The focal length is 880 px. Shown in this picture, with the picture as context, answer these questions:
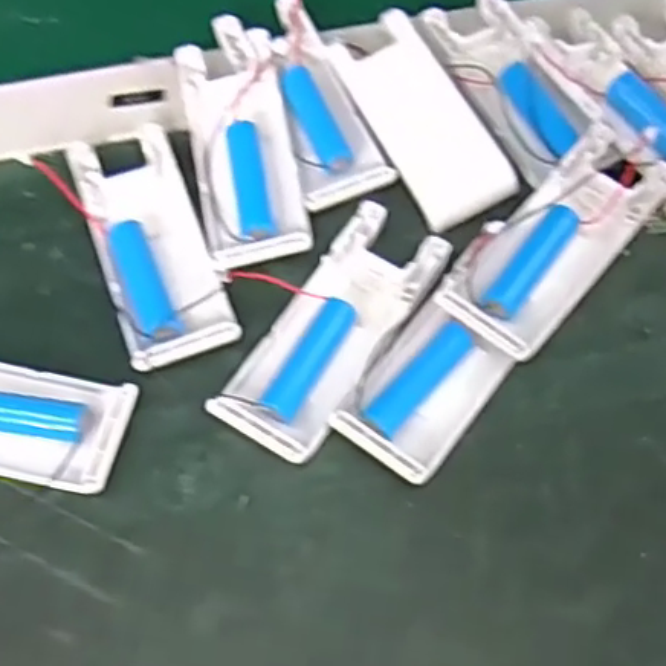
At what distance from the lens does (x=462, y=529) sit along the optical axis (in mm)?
299

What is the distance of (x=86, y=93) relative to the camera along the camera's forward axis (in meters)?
0.39

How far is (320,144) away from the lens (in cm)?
36.4

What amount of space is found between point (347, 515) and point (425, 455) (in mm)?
34

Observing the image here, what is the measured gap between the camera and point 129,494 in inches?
12.11

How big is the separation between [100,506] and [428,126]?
0.650 ft

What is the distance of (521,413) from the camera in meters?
0.32

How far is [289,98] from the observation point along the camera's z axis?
369mm

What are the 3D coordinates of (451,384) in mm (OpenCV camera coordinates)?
(43, 19, 321)

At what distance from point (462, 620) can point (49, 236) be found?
0.22 meters

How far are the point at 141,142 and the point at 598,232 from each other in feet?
0.62

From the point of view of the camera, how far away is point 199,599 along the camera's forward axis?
0.951 feet

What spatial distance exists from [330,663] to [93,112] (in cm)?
24.6

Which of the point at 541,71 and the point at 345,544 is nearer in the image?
the point at 345,544

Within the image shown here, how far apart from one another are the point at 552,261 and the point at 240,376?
123 mm

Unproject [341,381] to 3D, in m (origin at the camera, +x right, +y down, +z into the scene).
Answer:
(0.003, 0.018, 0.325)

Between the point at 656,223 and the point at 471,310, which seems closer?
the point at 471,310

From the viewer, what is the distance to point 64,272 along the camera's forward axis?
0.35 m

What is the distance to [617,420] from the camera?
1.048 ft

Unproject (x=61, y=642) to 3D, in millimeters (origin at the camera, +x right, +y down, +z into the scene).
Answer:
(-86, 99, 285)

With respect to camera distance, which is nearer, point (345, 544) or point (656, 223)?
point (345, 544)
